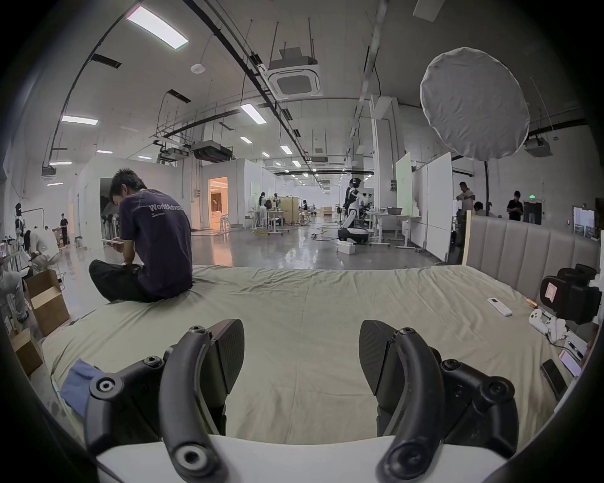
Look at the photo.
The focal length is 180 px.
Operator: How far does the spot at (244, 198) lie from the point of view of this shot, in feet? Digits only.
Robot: 22.2
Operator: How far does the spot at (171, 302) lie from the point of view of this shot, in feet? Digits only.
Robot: 2.0
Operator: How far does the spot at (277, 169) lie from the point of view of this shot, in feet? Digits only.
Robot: 24.6
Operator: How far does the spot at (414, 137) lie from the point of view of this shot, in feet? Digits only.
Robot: 16.7
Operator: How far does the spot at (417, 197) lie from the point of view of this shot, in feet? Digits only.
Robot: 11.3
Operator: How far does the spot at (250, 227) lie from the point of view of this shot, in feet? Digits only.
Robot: 22.4
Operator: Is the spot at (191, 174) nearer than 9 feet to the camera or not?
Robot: No.
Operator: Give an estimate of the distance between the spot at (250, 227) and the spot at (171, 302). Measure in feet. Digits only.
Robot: 21.2
